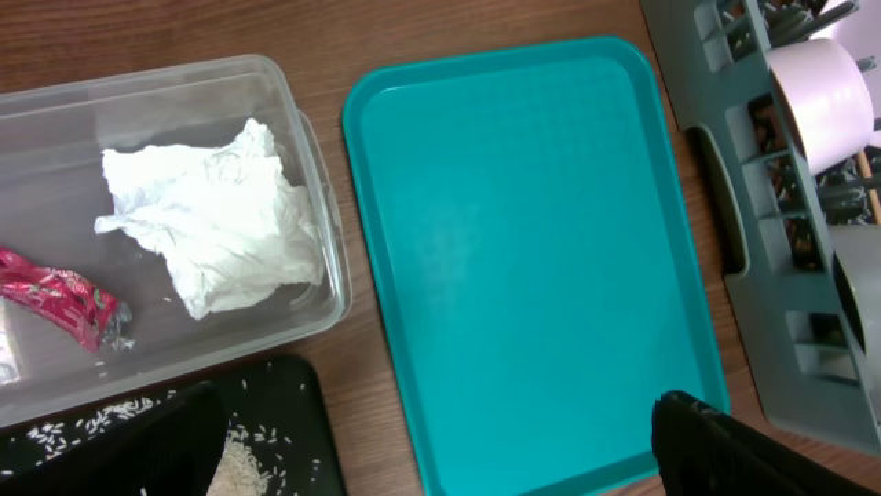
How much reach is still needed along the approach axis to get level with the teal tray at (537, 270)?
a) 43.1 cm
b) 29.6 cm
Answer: b
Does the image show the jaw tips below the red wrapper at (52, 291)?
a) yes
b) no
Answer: a
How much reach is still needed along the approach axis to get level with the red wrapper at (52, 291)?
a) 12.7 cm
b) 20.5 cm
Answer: b
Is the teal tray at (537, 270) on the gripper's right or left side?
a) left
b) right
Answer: b
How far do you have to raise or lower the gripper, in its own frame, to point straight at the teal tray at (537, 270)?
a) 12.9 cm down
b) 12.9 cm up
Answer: a
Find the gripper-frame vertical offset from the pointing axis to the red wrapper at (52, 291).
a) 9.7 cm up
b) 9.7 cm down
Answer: b
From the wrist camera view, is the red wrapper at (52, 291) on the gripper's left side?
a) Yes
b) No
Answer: a
